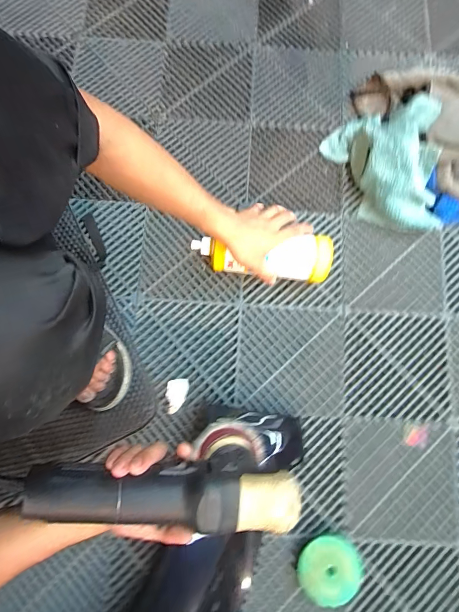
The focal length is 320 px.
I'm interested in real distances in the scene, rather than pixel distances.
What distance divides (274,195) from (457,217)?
1.202ft

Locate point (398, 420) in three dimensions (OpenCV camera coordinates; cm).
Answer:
(30.6, 20.8, 57.4)

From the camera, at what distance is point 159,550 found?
0.53 m

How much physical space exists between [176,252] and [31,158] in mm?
414

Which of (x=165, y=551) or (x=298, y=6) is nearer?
(x=165, y=551)

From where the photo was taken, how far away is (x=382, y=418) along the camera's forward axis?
22.73 inches

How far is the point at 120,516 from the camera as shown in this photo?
0.34 metres

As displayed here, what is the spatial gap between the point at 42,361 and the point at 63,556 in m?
0.55

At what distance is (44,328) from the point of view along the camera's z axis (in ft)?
0.61

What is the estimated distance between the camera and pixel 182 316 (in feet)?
1.98

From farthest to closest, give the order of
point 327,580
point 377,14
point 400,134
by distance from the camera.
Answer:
point 377,14 > point 400,134 > point 327,580

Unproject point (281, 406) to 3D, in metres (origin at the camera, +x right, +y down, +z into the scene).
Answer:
(0.094, 0.184, 0.580)

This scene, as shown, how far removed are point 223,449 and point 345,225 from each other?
0.48 metres

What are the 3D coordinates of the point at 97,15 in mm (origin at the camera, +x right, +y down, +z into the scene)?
(-302, -664, 723)

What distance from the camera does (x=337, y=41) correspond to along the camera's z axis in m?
0.72

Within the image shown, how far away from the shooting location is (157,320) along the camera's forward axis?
1.970 feet

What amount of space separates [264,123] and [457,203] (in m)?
0.42

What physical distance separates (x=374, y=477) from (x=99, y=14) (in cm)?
112.8

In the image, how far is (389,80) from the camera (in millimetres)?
647

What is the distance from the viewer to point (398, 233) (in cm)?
63.3

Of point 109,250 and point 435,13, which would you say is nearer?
point 109,250

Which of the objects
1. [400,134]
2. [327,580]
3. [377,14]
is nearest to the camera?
[327,580]
